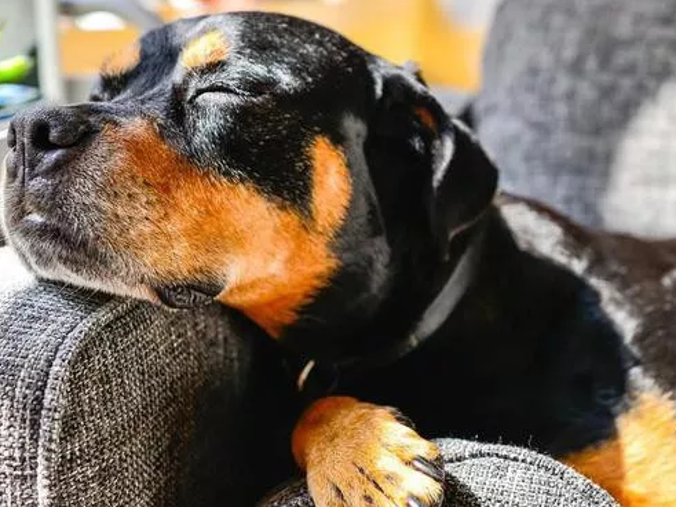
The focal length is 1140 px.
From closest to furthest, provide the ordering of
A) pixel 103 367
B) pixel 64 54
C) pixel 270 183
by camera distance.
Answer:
pixel 103 367
pixel 270 183
pixel 64 54

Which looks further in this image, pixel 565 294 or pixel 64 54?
pixel 64 54

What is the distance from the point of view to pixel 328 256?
4.36ft

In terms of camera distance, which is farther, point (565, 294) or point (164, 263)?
point (565, 294)

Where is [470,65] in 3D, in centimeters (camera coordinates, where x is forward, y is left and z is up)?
(499, -58, 83)

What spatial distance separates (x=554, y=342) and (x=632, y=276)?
188mm

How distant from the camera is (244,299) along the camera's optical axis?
4.35ft

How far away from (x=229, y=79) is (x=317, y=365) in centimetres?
38

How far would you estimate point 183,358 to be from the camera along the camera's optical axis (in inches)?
48.8

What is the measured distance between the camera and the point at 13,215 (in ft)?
3.89

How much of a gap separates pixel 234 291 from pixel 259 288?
31 millimetres

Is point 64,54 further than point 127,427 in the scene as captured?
Yes

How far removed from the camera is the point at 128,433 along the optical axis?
3.65 feet

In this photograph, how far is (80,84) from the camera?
75.8 inches

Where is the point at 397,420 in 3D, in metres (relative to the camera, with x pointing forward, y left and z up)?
(1.20, -0.06, -0.18)

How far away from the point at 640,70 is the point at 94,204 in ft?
3.69

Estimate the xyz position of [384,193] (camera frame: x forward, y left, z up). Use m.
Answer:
(1.38, -0.06, 0.07)

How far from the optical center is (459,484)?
1.08 m

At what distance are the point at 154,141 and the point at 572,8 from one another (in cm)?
110

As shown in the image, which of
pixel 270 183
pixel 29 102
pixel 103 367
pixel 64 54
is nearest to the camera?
pixel 103 367

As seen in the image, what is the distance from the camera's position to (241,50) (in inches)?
51.6

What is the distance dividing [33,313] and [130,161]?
18cm

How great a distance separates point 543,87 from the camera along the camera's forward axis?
2.01 metres
